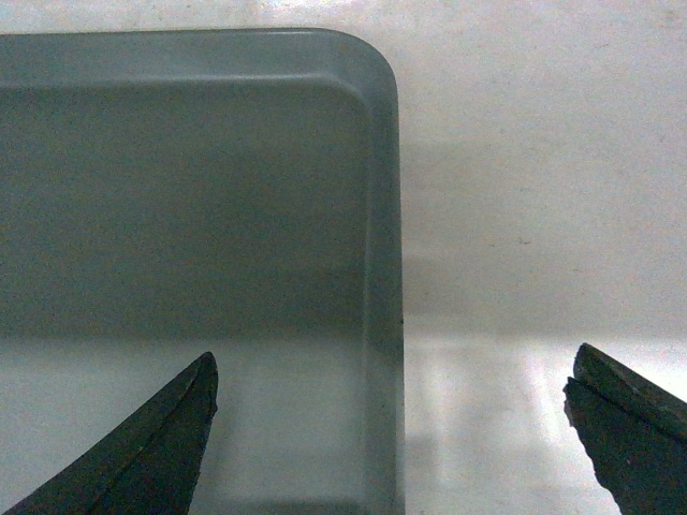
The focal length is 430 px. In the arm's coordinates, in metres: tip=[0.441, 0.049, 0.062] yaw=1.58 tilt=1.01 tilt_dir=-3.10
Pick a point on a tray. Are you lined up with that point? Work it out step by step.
Tray: at (192, 192)
Where the gripper would land, going straight down: (387, 376)
Offset right in the image ≈ -0.066 m
Offset up in the image ≈ 0.065 m
Image right, in the arm's axes = (cos(yaw), sin(yaw)) = (cos(1.58), sin(1.58)) = (-0.009, 1.000)
Image up, in the arm's axes = (-sin(yaw), cos(yaw)) = (-1.000, -0.009)
Move = offset right · image right + offset up · image up = -0.066 · (-0.009, 1.000) + 0.065 · (-1.000, -0.009) = (-0.064, -0.067) m
Target = tip + move = (0.441, 0.049) + (-0.064, -0.067) = (0.377, -0.018) m
Length of the move = √((-0.064)² + (-0.067)²) = 0.093 m
Lined up (within 0.02 m)? 0.093 ≥ 0.02, so no
